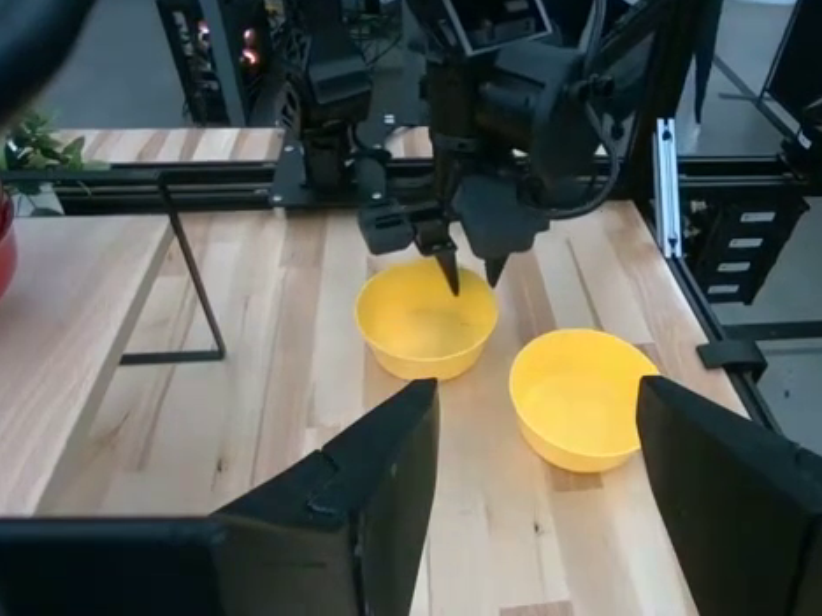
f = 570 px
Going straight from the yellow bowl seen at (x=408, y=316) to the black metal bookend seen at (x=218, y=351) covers 6.5 inches.
